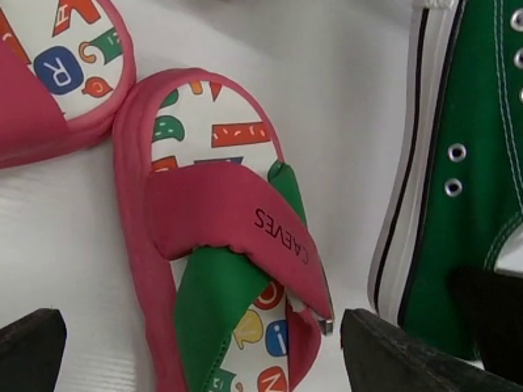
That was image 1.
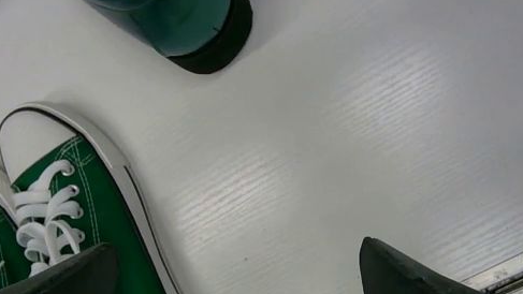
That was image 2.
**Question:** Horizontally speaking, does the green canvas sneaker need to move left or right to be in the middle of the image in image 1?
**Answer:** Left.

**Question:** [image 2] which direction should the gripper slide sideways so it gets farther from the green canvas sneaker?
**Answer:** Right.

